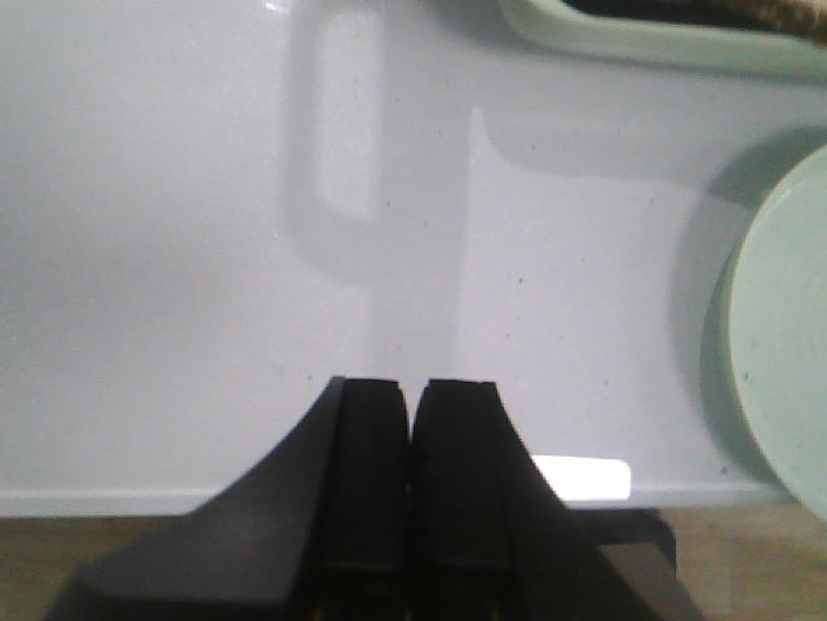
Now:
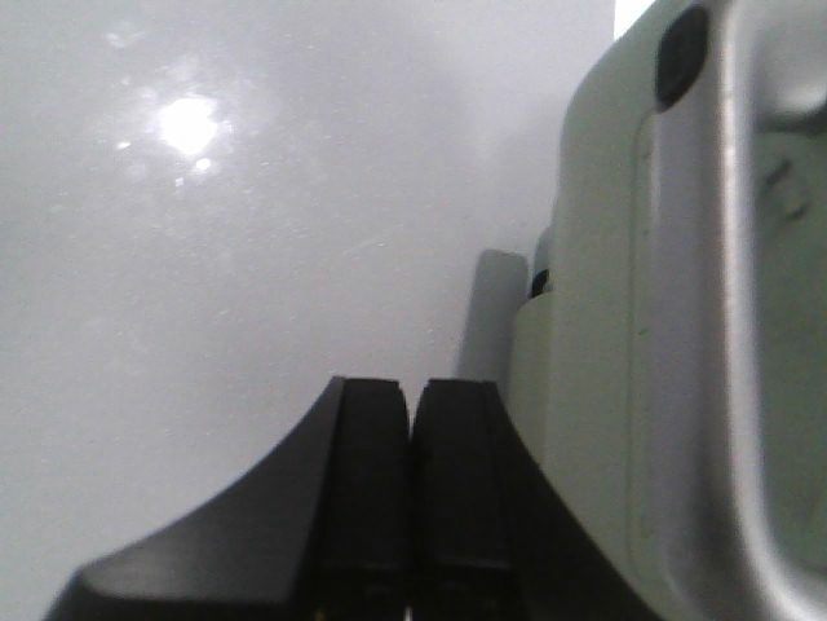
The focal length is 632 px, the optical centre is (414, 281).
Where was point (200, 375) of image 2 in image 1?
out of view
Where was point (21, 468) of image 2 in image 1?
out of view
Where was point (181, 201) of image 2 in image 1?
out of view
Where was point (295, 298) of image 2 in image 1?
out of view
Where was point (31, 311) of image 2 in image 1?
out of view
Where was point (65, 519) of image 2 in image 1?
out of view
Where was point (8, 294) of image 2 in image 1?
out of view
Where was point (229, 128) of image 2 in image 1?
out of view
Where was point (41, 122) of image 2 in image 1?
out of view
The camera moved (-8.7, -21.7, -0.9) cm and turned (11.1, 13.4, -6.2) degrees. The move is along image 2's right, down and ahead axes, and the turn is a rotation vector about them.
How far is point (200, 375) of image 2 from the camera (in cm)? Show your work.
Match in image 1: out of view, so can't triangulate
Depth by eye ≈ 29.2 cm
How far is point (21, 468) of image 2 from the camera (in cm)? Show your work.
Match in image 1: out of view, so can't triangulate
Depth by eye ≈ 25.7 cm
